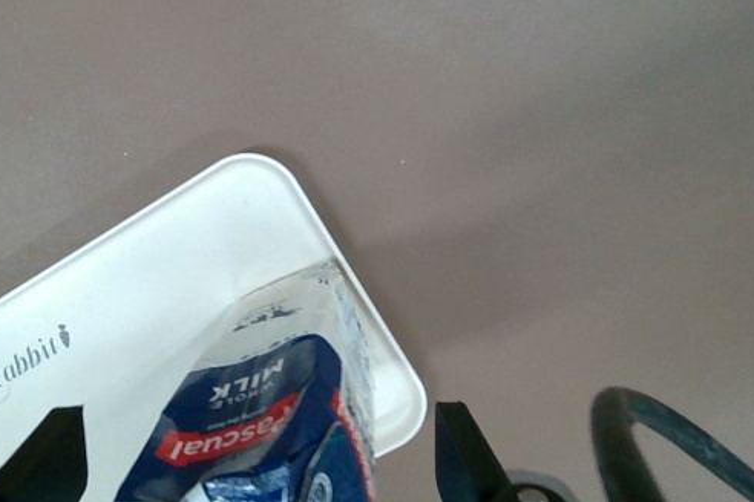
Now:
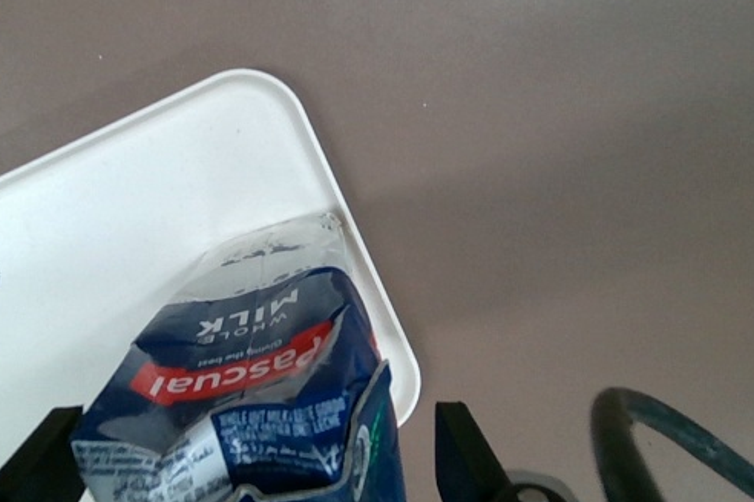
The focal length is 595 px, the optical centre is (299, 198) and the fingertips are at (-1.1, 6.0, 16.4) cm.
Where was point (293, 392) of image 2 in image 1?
[255, 461]
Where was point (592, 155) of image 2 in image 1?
[564, 189]
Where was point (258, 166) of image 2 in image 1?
[265, 230]
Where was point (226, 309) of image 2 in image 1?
[232, 375]
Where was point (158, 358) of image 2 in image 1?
[179, 425]
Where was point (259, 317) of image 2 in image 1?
[255, 384]
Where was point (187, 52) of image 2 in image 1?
[196, 142]
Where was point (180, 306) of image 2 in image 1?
[199, 373]
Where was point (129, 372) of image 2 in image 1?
[156, 442]
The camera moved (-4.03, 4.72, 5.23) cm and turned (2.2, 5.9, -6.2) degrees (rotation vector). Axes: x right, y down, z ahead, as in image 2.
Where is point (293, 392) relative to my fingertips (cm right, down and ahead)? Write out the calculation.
In image 1: (255, 461)
Lens distortion: small
Corrected for the turn = (255, 461) rotated by (-2.2, -5.9, 6.2) degrees = (161, 483)
Parallax in x = 161 − 293 = -132 px
Pixels from centre = 161 − 299 = -138 px
Depth = (focal length × move right − pixels from centre × move ahead) ÷ parallax = (595 × (-4.03) − (-138) × 5.23) ÷ (-132) = (-2397.85 − (-721.74)) ÷ (-132) = -1676.11 ÷ (-132) = 12.7 cm
Right of the camera = (x − centre x) × depth ÷ focal length = (293 − 299) × 12.7 ÷ 595 = -0.1 cm
Down from the camera = (y − centre y) × depth ÷ focal length = (392 − 198) × 12.7 ÷ 595 = 4.1 cm
From the fingertips = (right, down, depth) − fingertips = (-0.1, 4.1, 12.7) − (-1.1, 6.0, 16.4) = (1.0, -1.9, -3.7) cm
Between the fingers? no
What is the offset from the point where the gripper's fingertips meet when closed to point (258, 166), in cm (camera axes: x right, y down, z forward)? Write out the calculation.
In image 1: (265, 230)
Lens distortion: small
Corrected for the turn = (265, 230) rotated by (-2.2, -5.9, 6.2) degrees = (198, 246)
Parallax in y = 246 − 166 = 80 px
Pixels from centre = 246 − 198 = 48 px
Depth = (focal length × move down − pixels from centre × move ahead) ÷ parallax = (595 × 4.72 − 48 × 5.23) ÷ 80 = (2808.4 − 251.04) ÷ 80 = 2557.36 ÷ 80 = 32.0 cm
Right of the camera = (x − centre x) × depth ÷ focal length = (258 − 299) × 32.0 ÷ 595 = -2.2 cm
Down from the camera = (y − centre y) × depth ÷ focal length = (166 − 198) × 32.0 ÷ 595 = -1.7 cm
From the fingertips = (right, down, depth) − fingertips = (-2.2, -1.7, 32.0) − (-1.1, 6.0, 16.4) = (-1.1, -7.7, 15.6) cm
Between the fingers? no
